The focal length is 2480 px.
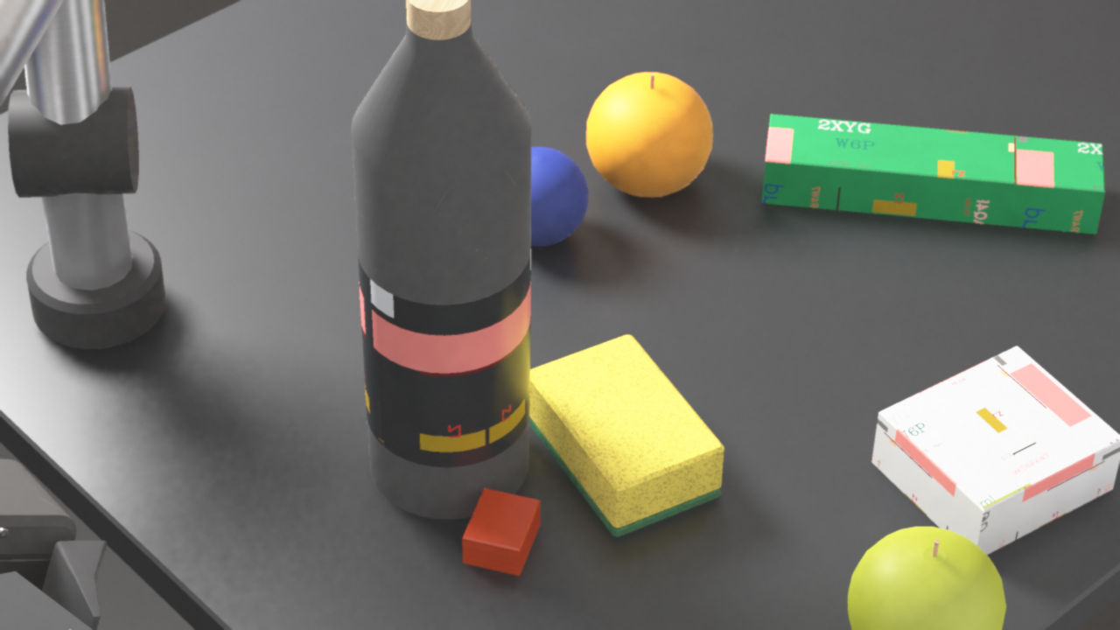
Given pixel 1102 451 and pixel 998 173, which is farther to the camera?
pixel 998 173

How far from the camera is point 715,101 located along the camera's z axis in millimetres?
1608

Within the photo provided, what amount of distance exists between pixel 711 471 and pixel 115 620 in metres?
1.00

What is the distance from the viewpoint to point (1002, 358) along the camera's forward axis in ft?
4.50

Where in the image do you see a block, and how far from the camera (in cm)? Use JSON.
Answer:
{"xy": [501, 531], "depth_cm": 129.6}

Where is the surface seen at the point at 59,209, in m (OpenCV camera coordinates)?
(-0.278, -0.058, 1.374)

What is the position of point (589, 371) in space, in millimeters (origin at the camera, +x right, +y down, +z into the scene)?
(16, 31, 1362)

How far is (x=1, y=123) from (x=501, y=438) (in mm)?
466

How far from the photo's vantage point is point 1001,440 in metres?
1.32

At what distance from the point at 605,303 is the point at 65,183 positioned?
1.059ft

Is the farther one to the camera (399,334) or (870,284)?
(870,284)

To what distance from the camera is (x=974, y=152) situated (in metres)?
1.52

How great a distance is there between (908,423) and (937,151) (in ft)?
0.81

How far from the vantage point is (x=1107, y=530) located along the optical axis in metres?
1.33

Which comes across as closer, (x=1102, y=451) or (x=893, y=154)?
(x=1102, y=451)

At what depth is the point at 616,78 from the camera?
1625mm

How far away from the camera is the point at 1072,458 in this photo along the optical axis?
4.313 feet

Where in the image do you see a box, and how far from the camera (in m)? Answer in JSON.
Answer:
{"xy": [997, 451], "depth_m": 1.318}

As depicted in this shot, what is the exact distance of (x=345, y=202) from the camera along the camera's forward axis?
152.7 cm
